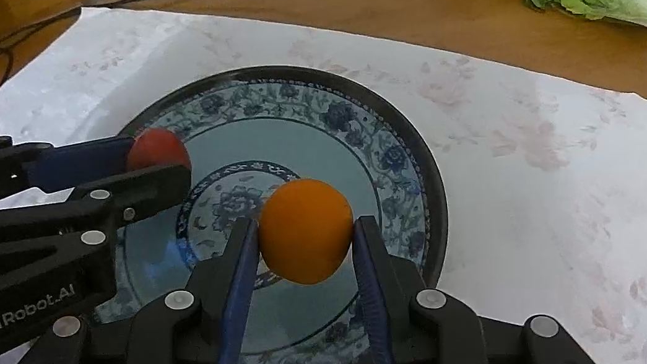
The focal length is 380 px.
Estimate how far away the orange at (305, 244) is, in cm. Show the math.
True size ≈ 3.4 cm
Edge pixels: (305, 179), (305, 284)
Size in the image = 284 - 179 = 105 px
Distance from the camera = focal length · true size / size in the image = 380 · 3.4 / 105 = 12.3 cm
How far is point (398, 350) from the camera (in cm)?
6.4
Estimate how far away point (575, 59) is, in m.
0.232
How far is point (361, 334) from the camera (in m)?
0.126
